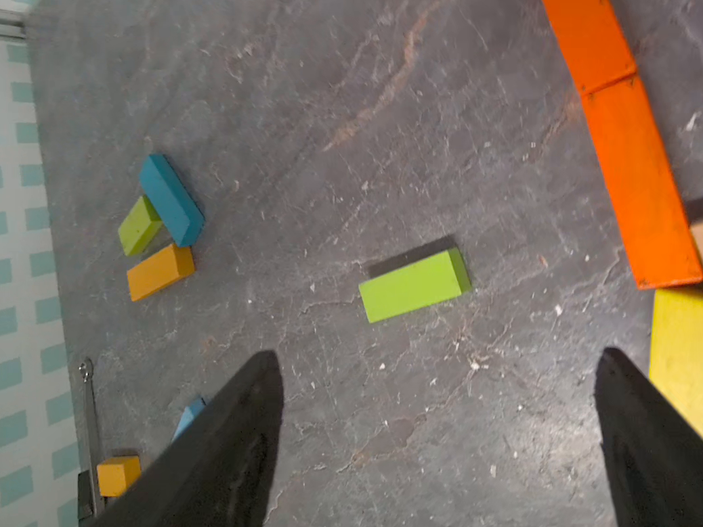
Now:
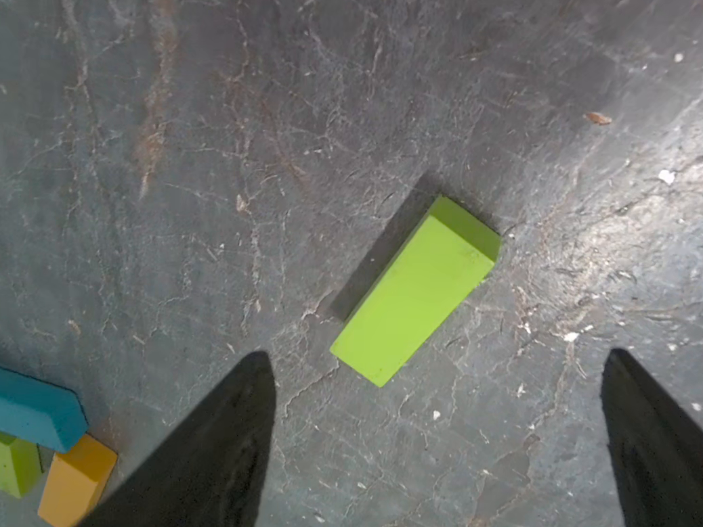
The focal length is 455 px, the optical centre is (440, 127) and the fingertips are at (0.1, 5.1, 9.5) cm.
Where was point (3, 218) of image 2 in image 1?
[250, 112]
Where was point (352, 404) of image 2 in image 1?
[343, 329]
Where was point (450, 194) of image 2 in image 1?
[460, 250]
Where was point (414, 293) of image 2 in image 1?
[414, 285]
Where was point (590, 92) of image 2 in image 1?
[545, 247]
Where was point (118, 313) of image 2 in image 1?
[264, 194]
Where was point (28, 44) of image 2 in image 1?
[328, 56]
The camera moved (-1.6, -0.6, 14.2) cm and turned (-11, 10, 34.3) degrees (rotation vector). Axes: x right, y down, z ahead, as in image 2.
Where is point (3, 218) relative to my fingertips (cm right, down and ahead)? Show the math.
Same point in image 1: (250, 112)
Lens distortion: small
Corrected for the turn = (250, 112) rotated by (11, -10, -34.3) degrees = (154, 169)
Parallax in x = 154 - 3 = 151 px
Pixels from centre = 154 - 440 = -286 px
Depth = (focal length · move right - pixels from centre · move ahead) / parallax = (455 · (-1.6) - (-286) · 14.2) / 151 = (-728 - (-4061.2)) / 151 = 3333.2 / 151 = 22.1 cm
Right of the camera ≈ -21.3 cm
Down from the camera ≈ 4.1 cm
Offset = (right, down, depth) - fingertips = (-21.3, 4.1, 22.1) - (0.1, 5.1, 9.5) = (-21.4, -1.0, 12.6) cm
Would the fingertips close on that exact spot? no
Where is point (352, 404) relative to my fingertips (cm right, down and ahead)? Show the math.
Same point in image 1: (343, 329)
Lens distortion: small
Corrected for the turn = (343, 329) rotated by (11, -10, -34.3) degrees = (374, 281)
Parallax in y = 281 - 404 = -123 px
Pixels from centre = 281 - 127 = 154 px
Depth = (focal length · move down - pixels from centre · move ahead) / parallax = (455 · (-0.6) - 154 · 14.2) / (-123) = (-273 - 2186.8) / (-123) = -2459.8 / (-123) = 20.0 cm
Right of the camera ≈ -3.9 cm
Down from the camera ≈ 11.4 cm
Offset = (right, down, depth) - fingertips = (-3.9, 11.4, 20.0) - (0.1, 5.1, 9.5) = (-4.0, 6.3, 10.5) cm
Would the fingertips close on that exact spot? no
